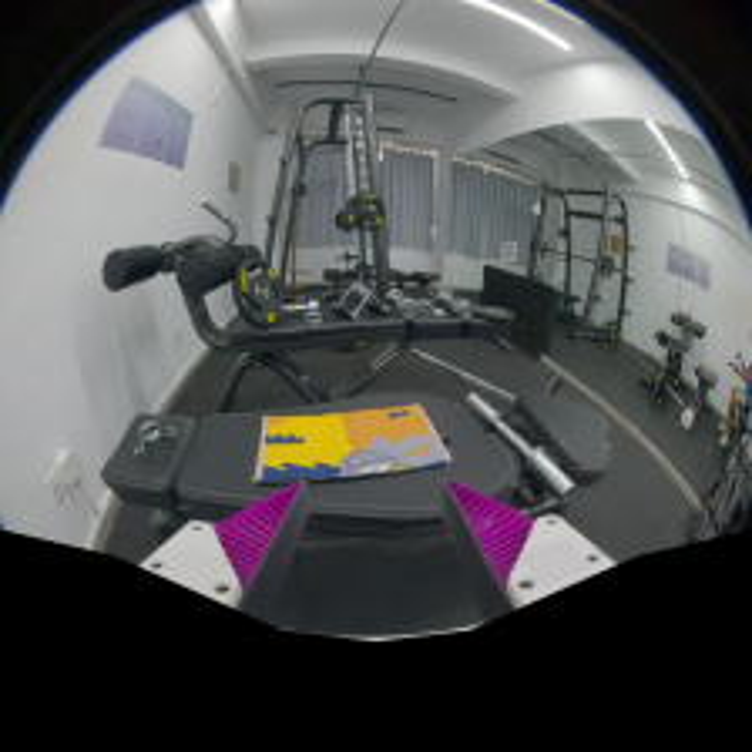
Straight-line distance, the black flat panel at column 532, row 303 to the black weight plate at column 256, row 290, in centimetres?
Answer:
The distance of the black flat panel at column 532, row 303 from the black weight plate at column 256, row 290 is about 248.6 cm.
